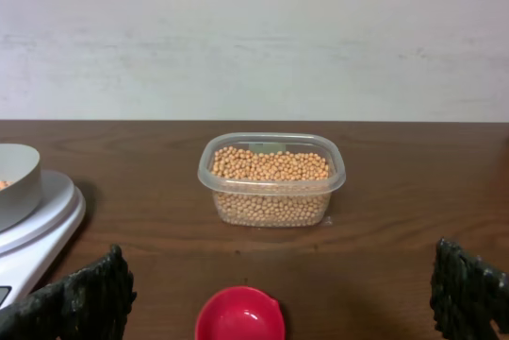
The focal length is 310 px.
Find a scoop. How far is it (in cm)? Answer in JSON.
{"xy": [241, 315], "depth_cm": 23.8}
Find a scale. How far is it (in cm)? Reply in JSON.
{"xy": [17, 253], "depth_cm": 28.0}
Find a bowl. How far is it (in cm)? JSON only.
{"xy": [7, 161], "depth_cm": 32.7}
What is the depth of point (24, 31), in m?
0.51
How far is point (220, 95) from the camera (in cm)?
58.5
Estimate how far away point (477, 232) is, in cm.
35.2
